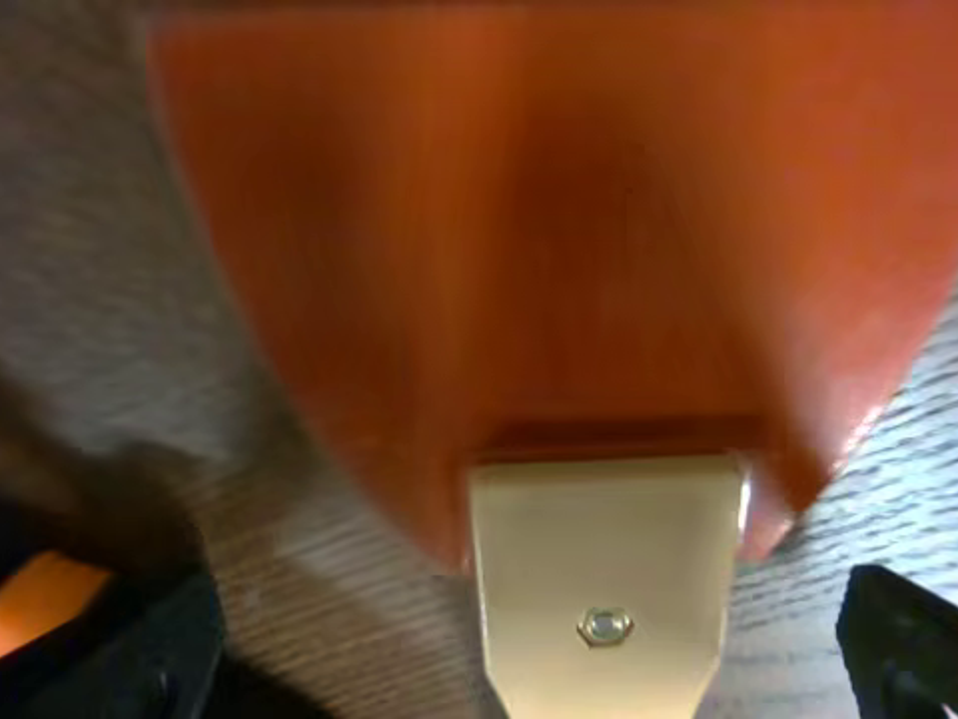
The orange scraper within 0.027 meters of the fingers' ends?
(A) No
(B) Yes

A

